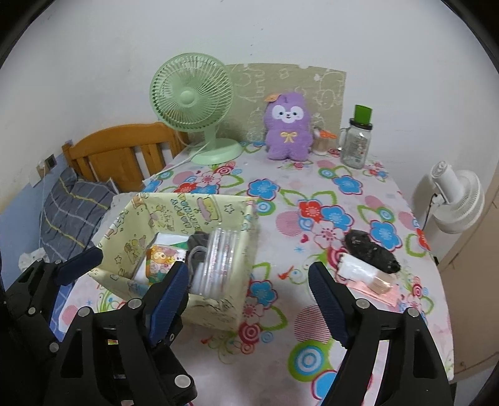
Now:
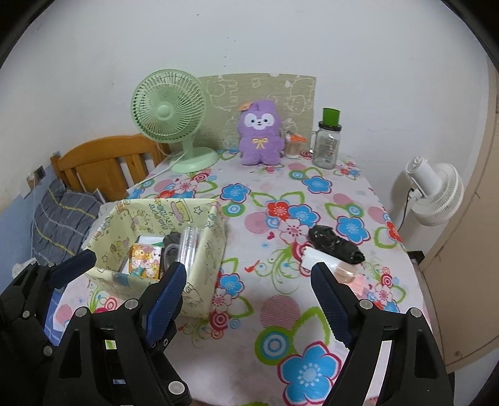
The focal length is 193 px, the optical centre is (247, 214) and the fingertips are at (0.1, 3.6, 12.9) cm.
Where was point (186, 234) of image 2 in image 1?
[217, 236]
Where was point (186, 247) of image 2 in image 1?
[216, 251]
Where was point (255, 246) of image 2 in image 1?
[288, 250]
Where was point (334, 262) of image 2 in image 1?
[371, 270]
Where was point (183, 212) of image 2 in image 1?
[211, 210]
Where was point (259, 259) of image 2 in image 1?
[293, 264]
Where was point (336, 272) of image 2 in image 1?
[373, 282]
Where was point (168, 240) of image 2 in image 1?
[193, 242]
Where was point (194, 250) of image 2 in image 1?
[225, 255]
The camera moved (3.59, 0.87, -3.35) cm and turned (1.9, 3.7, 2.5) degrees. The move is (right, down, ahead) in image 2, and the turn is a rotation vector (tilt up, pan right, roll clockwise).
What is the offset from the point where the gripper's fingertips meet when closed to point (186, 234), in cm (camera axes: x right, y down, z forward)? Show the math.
Same point in image 1: (217, 236)
Lens distortion: too large to triangulate
Estimated depth ~ 26.8 cm
Right of the camera ~ -8.8 cm
Down from the camera ~ 2.9 cm
Offset = (right, down, depth) - fingertips = (-8.8, 2.9, 26.8) - (0.1, 3.6, 12.9) = (-8.9, -0.7, 13.9) cm
Between the fingers? no
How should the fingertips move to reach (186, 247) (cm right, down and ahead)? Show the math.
Same point in image 1: (216, 251)
Lens distortion: too large to triangulate
Estimated depth ~ 26.0 cm
Right of the camera ~ -8.7 cm
Down from the camera ~ 4.7 cm
Offset = (right, down, depth) - fingertips = (-8.7, 4.7, 26.0) - (0.1, 3.6, 12.9) = (-8.8, 1.1, 13.1) cm
Between the fingers? no
